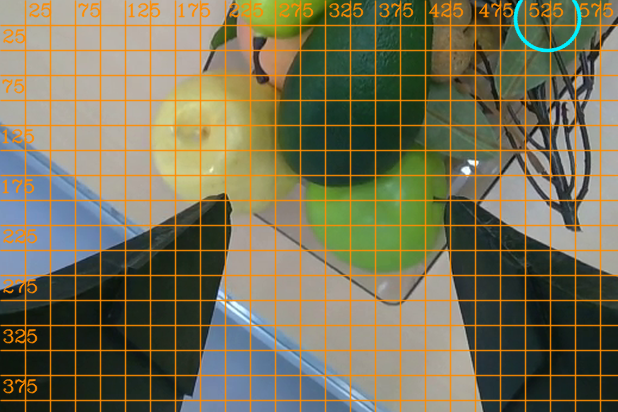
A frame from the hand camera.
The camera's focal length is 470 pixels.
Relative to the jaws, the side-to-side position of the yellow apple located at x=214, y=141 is 0.06 m left.
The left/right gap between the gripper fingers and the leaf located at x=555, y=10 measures 0.08 m right.
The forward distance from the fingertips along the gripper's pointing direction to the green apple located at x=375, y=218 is 0.04 m.
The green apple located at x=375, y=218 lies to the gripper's right.
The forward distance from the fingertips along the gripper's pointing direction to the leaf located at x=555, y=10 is 0.07 m.
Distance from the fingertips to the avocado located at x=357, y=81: 0.05 m.
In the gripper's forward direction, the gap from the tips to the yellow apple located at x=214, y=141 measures 0.05 m.
